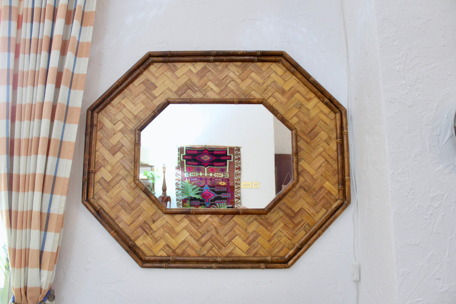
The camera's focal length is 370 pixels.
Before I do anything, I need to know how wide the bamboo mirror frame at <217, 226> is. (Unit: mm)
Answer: 1065 millimeters.
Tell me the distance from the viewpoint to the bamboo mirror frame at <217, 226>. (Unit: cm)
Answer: 145.0 centimeters.
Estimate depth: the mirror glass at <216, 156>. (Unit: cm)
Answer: 146.5 centimeters.
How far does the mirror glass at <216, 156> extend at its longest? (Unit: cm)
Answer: 60.1 centimeters.
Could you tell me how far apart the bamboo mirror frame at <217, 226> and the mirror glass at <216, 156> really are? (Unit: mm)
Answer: 276 millimeters.
